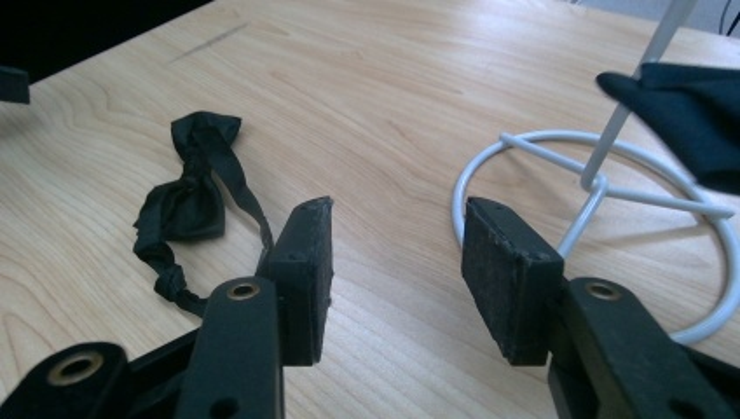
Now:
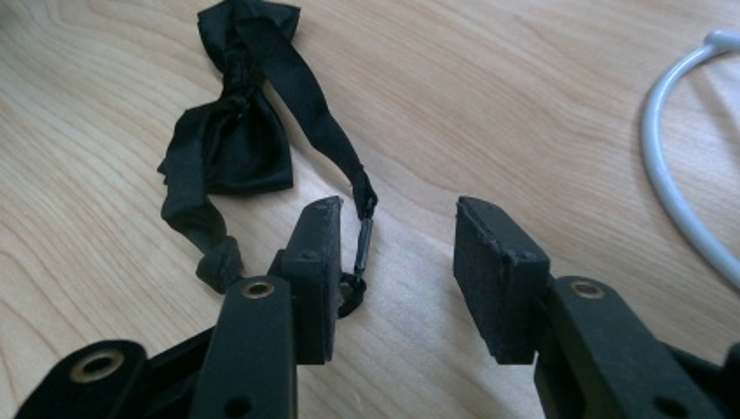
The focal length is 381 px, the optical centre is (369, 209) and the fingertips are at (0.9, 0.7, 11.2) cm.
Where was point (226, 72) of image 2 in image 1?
[186, 161]
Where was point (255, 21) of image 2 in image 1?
[205, 130]
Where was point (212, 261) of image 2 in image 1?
[164, 279]
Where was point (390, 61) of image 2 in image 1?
[300, 152]
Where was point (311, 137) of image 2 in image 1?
[236, 201]
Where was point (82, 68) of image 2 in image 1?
[86, 159]
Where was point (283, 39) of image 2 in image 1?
[223, 140]
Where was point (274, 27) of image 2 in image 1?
[218, 133]
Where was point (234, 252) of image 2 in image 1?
[179, 274]
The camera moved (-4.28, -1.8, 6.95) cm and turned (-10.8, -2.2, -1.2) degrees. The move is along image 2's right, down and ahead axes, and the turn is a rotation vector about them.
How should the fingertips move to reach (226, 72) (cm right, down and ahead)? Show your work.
Match in image 1: (186, 161)
Lens distortion: small
Without the rotation = (186, 161) rotated by (10.8, 2.2, 1.2) degrees = (198, 83)
Shift in x = 198 - 226 = -28 px
Pixels from centre = 198 - 369 = -171 px
Depth = (focal length * move right - pixels from centre * move ahead) / shift = (381 * (-4.28) - (-171) * 6.95) / (-28) = (-1630.68 - (-1188.45)) / (-28) = -442.23 / (-28) = 15.8 cm
Right of the camera = (x - centre x) * depth / focal length = (226 - 369) * 15.8 / 381 = -5.9 cm
Down from the camera = (y - centre y) * depth / focal length = (72 - 209) * 15.8 / 381 = -5.7 cm
From the fingertips = (right, down, depth) - fingertips = (-5.9, -5.7, 15.8) - (0.9, 0.7, 11.2) = (-6.8, -6.4, 4.6) cm
Between the fingers? no
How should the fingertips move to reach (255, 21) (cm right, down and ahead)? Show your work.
Match in image 1: (205, 130)
Lens distortion: small
Without the rotation = (205, 130) rotated by (10.8, 2.2, 1.2) degrees = (215, 50)
Shift in x = 215 - 255 = -40 px
Pixels from centre = 215 - 369 = -154 px
Depth = (focal length * move right - pixels from centre * move ahead) / shift = (381 * (-4.28) - (-154) * 6.95) / (-40) = (-1630.68 - (-1070.3)) / (-40) = -560.38 / (-40) = 14.0 cm
Right of the camera = (x - centre x) * depth / focal length = (255 - 369) * 14.0 / 381 = -4.2 cm
Down from the camera = (y - centre y) * depth / focal length = (21 - 209) * 14.0 / 381 = -6.9 cm
From the fingertips = (right, down, depth) - fingertips = (-4.2, -6.9, 14.0) - (0.9, 0.7, 11.2) = (-5.1, -7.6, 2.8) cm
Between the fingers? no
